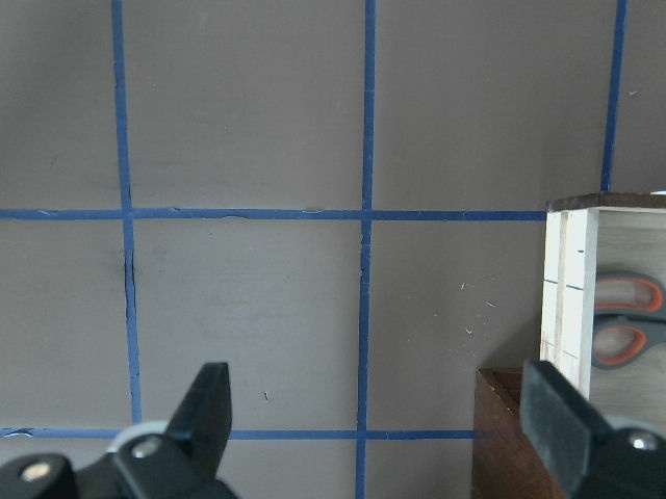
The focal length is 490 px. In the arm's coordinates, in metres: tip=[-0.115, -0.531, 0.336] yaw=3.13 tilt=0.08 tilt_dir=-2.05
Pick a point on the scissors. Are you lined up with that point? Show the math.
Scissors: at (630, 301)
Spot straight below the gripper: (348, 241)
Offset right in the image ≈ 0.217 m
Offset up in the image ≈ -0.036 m
Image right, in the arm's axes = (cos(yaw), sin(yaw)) = (cos(3.13), sin(3.13)) = (-1.000, 0.012)
Image up, in the arm's axes = (-sin(yaw), cos(yaw)) = (-0.012, -1.000)
Move = offset right · image right + offset up · image up = 0.217 · (-1.000, 0.012) + (-0.036) · (-0.012, -1.000) = (-0.217, 0.039) m
New position = tip + move = (-0.115, -0.531) + (-0.217, 0.039) = (-0.332, -0.492) m
Distance to move = √((-0.217)² + 0.039²) = 0.220 m
Lined up (within 0.02 m)? 0.220 ≥ 0.02, so no
